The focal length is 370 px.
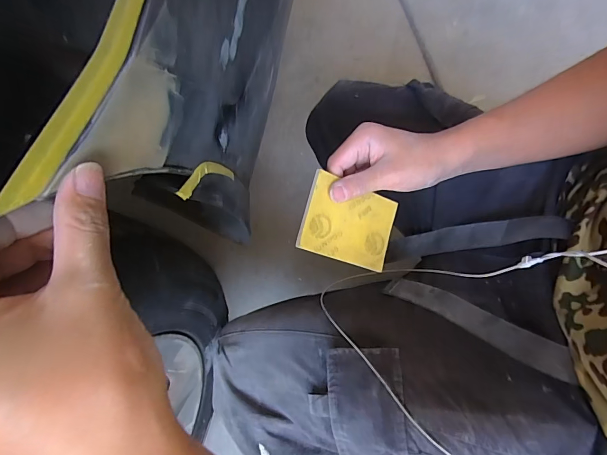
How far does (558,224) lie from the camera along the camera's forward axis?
1.241 feet

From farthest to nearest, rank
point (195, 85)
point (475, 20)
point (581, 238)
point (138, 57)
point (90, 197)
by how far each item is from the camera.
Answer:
point (475, 20)
point (581, 238)
point (195, 85)
point (138, 57)
point (90, 197)

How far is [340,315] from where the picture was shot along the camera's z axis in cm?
41.9

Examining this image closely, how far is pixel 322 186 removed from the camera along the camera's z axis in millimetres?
346

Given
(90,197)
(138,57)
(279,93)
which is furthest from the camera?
(279,93)

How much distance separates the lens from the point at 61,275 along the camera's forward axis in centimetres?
14.9

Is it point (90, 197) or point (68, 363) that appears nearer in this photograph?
point (68, 363)

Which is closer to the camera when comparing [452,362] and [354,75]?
[452,362]

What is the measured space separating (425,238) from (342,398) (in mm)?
234

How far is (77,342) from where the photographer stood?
5.37 inches

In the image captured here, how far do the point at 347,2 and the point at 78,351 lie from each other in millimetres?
1161

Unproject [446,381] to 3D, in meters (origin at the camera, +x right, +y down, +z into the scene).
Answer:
(0.139, 0.149, 0.360)

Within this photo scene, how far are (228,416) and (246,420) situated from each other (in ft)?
0.092

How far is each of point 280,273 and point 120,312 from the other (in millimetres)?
599

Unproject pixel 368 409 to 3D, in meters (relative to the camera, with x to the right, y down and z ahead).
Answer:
(0.062, 0.175, 0.358)

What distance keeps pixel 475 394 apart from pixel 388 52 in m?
0.919

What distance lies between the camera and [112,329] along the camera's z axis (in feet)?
0.477

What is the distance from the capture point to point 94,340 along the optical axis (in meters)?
0.140

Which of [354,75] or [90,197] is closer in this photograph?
[90,197]

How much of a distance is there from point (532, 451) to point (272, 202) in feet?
2.065

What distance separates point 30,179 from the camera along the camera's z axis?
153mm

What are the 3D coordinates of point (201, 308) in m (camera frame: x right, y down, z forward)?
(-0.112, 0.090, 0.409)

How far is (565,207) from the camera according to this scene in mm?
393
